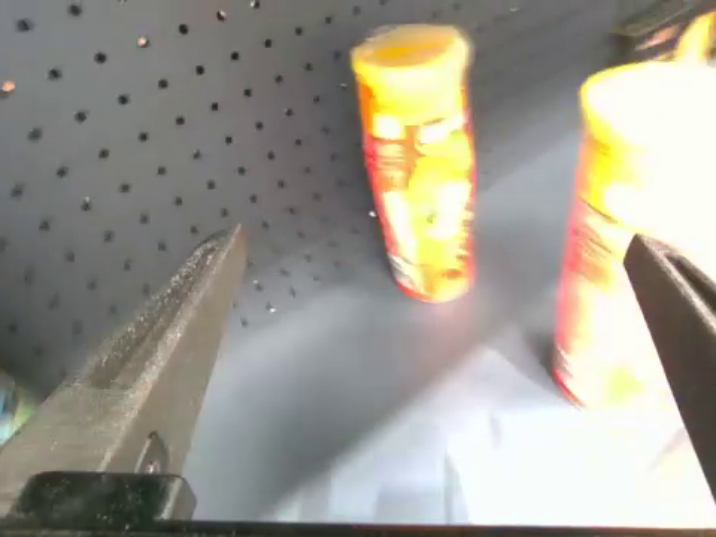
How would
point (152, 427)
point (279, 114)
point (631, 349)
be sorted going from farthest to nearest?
point (279, 114), point (631, 349), point (152, 427)

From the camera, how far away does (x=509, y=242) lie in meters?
0.469

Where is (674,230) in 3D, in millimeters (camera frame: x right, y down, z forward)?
(139, -17, 202)

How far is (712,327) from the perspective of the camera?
86 millimetres

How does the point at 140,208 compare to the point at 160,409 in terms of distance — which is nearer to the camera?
the point at 160,409

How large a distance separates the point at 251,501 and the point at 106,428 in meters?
0.273

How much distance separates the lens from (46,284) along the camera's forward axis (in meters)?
0.327

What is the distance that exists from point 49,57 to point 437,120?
22.2cm

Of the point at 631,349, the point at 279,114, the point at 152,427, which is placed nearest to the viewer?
the point at 152,427

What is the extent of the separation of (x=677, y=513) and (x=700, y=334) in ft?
0.794

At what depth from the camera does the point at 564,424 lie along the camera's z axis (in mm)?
314

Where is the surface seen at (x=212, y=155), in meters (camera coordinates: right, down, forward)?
(-0.101, -0.079, 0.351)

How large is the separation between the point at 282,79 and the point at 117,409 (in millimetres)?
318

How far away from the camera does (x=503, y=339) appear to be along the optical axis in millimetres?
379

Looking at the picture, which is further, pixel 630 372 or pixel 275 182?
pixel 275 182

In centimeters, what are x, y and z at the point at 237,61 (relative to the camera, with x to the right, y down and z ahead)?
(-7.8, -13.7, 33.1)

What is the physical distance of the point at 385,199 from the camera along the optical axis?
1.197ft

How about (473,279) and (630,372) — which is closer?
(630,372)

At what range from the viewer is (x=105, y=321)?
361 mm

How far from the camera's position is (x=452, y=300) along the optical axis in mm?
422

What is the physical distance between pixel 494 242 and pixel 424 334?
136 mm

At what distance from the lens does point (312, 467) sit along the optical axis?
32.4 cm

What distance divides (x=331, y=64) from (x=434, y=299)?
0.207 meters
